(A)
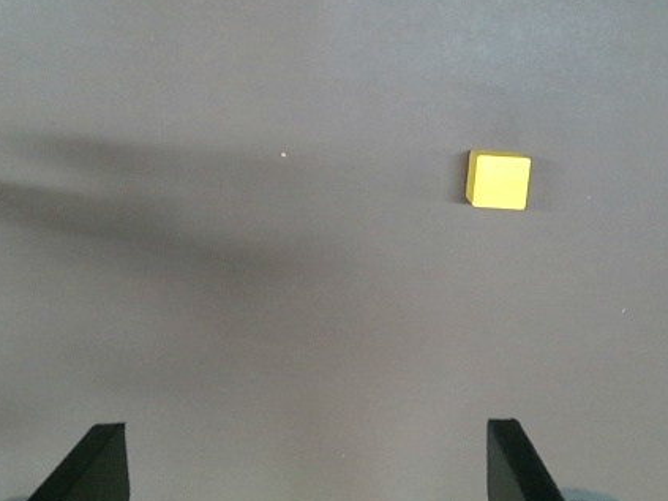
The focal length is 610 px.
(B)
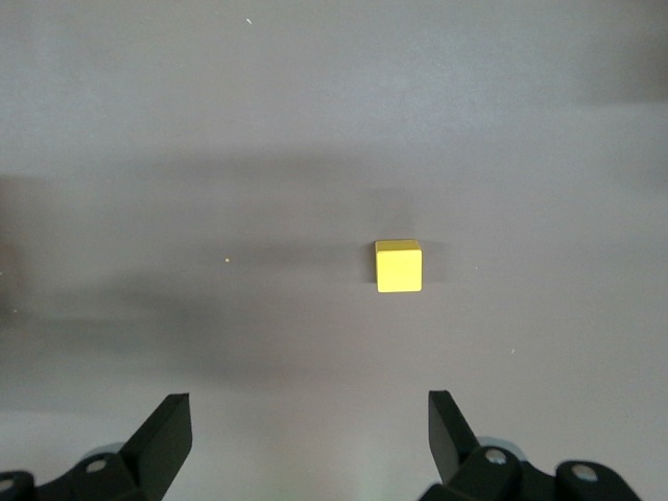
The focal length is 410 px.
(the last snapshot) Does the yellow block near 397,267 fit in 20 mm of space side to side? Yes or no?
no
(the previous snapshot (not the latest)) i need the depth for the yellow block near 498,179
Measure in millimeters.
572 mm
